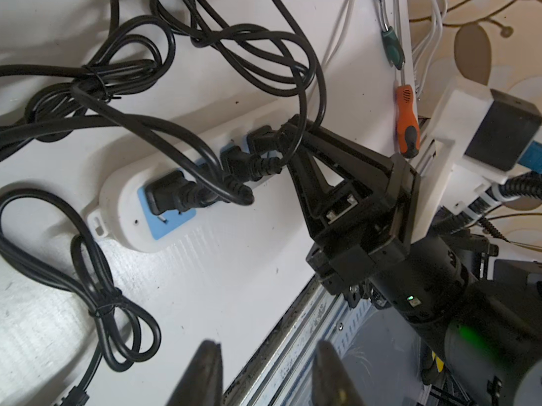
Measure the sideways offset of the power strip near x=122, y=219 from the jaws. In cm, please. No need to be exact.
Left by 8 centimeters
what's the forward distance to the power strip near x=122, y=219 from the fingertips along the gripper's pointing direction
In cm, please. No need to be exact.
10 centimeters
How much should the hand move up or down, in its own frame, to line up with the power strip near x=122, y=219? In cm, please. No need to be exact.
Down by 2 centimeters
